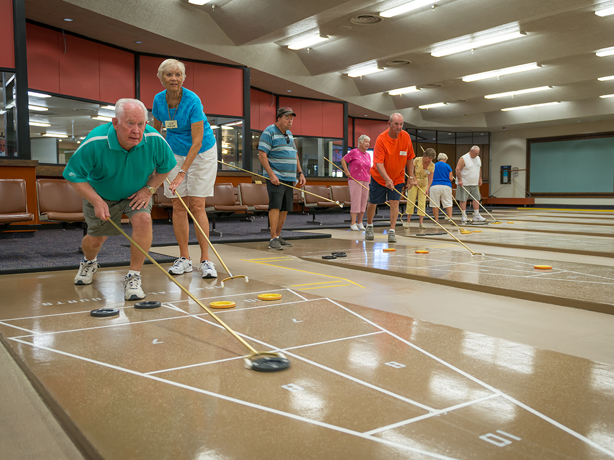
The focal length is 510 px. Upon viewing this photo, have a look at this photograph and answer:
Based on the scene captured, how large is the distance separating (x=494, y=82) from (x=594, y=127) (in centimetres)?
751

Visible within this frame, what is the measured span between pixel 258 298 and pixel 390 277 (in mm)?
1303

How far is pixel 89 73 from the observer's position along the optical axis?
32.2ft

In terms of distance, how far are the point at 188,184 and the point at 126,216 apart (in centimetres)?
63

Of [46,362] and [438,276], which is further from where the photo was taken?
[438,276]

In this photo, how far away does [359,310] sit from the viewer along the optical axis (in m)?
2.80

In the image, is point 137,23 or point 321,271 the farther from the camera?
point 137,23

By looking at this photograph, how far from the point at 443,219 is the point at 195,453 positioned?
11.0 meters

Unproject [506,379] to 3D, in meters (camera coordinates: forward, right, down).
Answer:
(1.76, 0.68, 0.51)

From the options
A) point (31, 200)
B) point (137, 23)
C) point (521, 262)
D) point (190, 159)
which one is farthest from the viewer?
point (137, 23)

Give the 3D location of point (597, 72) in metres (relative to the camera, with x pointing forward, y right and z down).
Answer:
(14.20, 7.97, -4.34)

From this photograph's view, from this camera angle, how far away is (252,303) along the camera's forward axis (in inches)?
116

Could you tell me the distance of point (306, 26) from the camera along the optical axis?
10455 mm

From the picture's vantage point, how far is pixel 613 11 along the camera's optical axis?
33.3 ft

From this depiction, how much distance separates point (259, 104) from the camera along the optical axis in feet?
48.0

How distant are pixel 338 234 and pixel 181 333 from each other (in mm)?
5780

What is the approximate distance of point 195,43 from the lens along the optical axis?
34.2 ft

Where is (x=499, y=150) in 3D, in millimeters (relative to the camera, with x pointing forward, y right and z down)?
(23654, 8836, -3663)

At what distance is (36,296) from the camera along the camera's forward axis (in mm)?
3146

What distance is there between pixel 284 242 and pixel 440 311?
10.8ft

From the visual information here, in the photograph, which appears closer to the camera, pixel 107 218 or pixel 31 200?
pixel 107 218

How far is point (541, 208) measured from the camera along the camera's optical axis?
22.0 meters

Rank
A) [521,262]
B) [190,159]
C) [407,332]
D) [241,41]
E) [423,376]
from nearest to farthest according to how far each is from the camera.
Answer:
[423,376]
[407,332]
[190,159]
[521,262]
[241,41]
